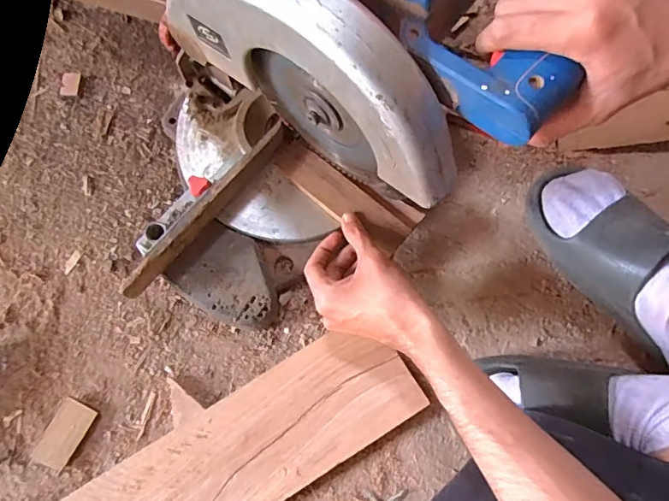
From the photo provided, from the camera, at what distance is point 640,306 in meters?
0.45

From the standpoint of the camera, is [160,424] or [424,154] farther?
[160,424]

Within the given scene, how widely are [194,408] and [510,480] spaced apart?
0.969ft

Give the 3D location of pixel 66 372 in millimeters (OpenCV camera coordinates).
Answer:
(-270, 123, 483)

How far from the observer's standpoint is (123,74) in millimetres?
554

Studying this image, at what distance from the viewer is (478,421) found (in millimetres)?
334

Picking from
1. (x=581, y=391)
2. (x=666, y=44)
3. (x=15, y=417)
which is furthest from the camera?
(x=15, y=417)

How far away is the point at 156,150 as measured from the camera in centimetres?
53.0

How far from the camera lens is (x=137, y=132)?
53.6cm

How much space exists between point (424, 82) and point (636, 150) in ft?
1.23

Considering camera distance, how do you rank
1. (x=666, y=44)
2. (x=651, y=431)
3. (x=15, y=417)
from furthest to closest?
(x=15, y=417)
(x=651, y=431)
(x=666, y=44)

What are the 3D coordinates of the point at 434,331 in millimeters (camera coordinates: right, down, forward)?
(78, 63, 376)

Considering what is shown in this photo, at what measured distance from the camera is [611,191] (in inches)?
19.15

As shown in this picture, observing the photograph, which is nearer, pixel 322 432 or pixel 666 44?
pixel 666 44

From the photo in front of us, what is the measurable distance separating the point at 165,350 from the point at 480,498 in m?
0.32

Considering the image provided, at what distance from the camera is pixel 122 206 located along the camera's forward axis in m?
0.52

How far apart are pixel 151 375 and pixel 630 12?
0.48 metres

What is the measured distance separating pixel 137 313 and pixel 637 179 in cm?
56.1

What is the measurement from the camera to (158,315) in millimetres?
496

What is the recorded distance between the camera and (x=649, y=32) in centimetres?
27.0

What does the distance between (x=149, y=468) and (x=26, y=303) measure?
0.21 metres

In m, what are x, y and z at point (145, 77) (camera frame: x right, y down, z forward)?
(-0.217, -0.200, 0.554)
